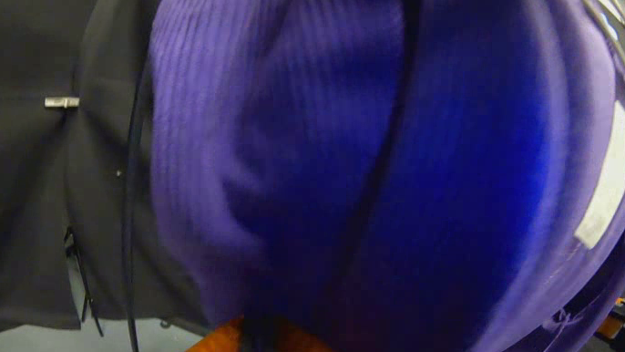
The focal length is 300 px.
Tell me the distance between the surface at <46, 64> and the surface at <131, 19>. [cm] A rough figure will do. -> 26 centimeters
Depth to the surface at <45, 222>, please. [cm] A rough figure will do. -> 54 centimeters
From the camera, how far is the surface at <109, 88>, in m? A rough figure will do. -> 0.59 meters
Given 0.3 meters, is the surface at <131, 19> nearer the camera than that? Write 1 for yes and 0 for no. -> 0
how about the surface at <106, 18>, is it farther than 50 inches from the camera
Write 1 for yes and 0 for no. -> 0
